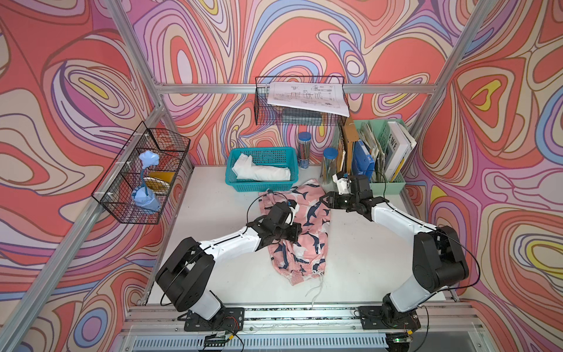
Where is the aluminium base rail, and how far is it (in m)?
(331, 329), 0.735 m
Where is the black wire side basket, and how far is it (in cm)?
(144, 181), 71.5 cm
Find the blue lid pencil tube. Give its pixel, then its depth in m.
(304, 143), 1.093 m
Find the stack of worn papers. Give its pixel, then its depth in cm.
(379, 173), 102.0 cm
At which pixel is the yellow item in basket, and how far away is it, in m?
(160, 182), 0.718 m
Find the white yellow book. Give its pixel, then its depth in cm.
(401, 143), 94.4 cm
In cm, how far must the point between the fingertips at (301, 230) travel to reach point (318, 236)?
9.3
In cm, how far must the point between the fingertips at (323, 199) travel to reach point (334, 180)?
10.3
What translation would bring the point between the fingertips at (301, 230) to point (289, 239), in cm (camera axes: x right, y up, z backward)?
-5.0, -1.1, 9.2
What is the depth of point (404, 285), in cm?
59.0
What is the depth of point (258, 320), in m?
0.762
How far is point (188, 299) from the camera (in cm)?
43.8
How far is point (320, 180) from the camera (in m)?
1.151
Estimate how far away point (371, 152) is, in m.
0.973
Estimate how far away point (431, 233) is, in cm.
49.7
